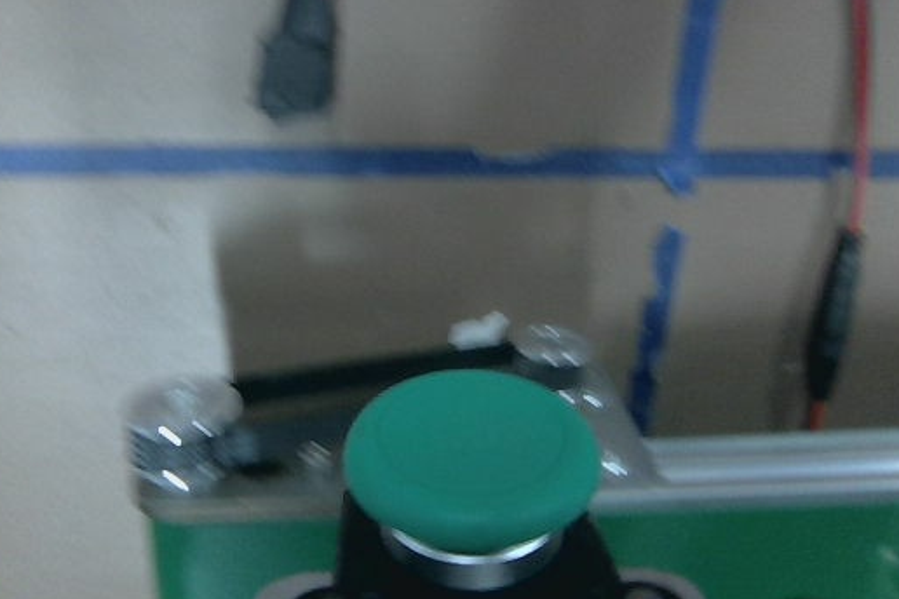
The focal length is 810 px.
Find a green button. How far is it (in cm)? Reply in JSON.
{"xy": [474, 462], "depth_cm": 12.3}
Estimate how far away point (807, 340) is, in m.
0.275
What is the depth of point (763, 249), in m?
0.262
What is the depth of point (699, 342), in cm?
27.4
